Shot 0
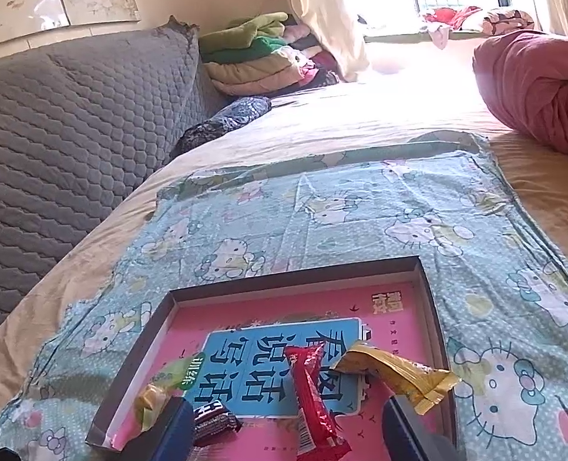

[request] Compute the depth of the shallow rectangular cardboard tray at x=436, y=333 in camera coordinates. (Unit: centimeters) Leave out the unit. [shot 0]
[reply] 27.4
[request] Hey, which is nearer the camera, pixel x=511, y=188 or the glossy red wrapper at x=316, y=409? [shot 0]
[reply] glossy red wrapper at x=316, y=409
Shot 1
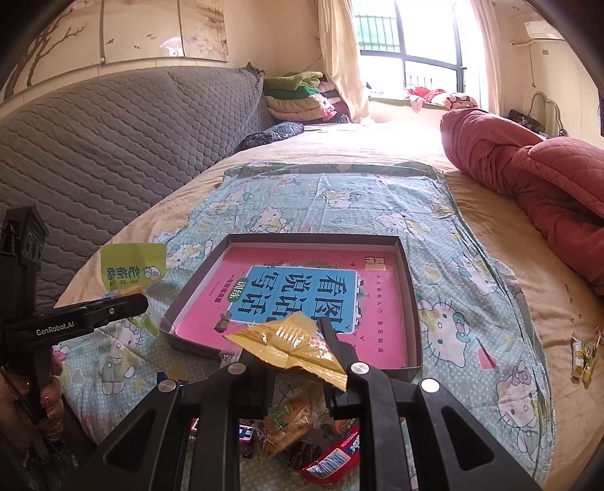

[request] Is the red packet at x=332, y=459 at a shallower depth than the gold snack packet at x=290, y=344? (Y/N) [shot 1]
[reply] N
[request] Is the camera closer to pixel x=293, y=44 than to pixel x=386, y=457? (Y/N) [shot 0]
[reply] N
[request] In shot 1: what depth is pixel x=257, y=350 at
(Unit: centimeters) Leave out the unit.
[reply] 7.8
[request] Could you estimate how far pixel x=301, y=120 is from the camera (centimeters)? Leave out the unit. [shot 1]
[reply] 159.0
